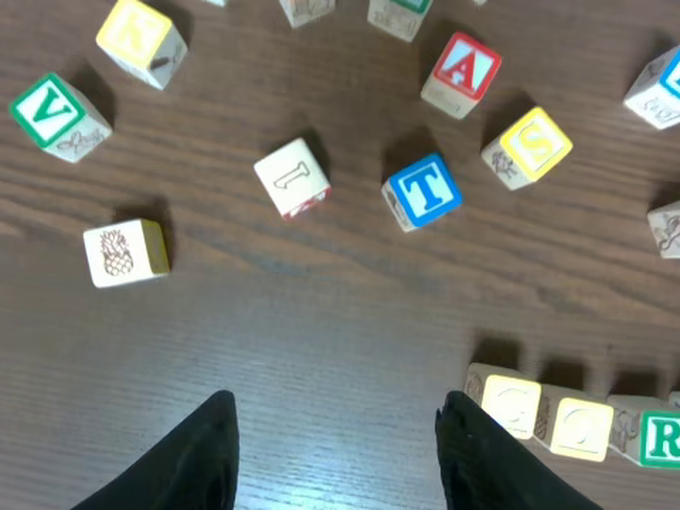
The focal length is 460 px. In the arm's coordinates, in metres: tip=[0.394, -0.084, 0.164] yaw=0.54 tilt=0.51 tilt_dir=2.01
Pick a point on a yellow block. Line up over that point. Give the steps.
Yellow block: at (537, 146)
Where the gripper would land: (315, 328)
Offset right in the image ≈ 0.116 m
Offset up in the image ≈ 0.100 m
Image right, in the arm's axes = (cos(yaw), sin(yaw)) = (cos(0.54), sin(0.54)) = (0.858, 0.514)
Image up, in the arm's axes = (-sin(yaw), cos(yaw)) = (-0.514, 0.858)
Move = offset right · image right + offset up · image up = 0.116 · (0.858, 0.514) + 0.100 · (-0.514, 0.858) = (0.048, 0.145) m
Goal = tip + move = (0.394, -0.084) + (0.048, 0.145) = (0.442, 0.061) m
Distance to move = √(0.048² + 0.145²) = 0.153 m
Lined up before moving (within 0.02 m)? 0.153 ≥ 0.02, so no
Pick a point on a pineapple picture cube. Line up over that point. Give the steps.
Pineapple picture cube: at (125, 245)
Where the gripper would land: (315, 328)
Offset right in the image ≈ -0.098 m
Offset up in the image ≈ 0.044 m
Image right, in the arm's axes = (cos(yaw), sin(yaw)) = (cos(0.54), sin(0.54)) = (0.858, 0.514)
Image up, in the arm's axes = (-sin(yaw), cos(yaw)) = (-0.514, 0.858)
Move = offset right · image right + offset up · image up = -0.098 · (0.858, 0.514) + 0.044 · (-0.514, 0.858) = (-0.107, -0.013) m
Goal = tip + move = (0.394, -0.084) + (-0.107, -0.013) = (0.287, -0.097) m
Distance to move = √((-0.107)² + (-0.013)²) = 0.108 m
Lined up before moving (within 0.02 m)? 0.108 ≥ 0.02, so no
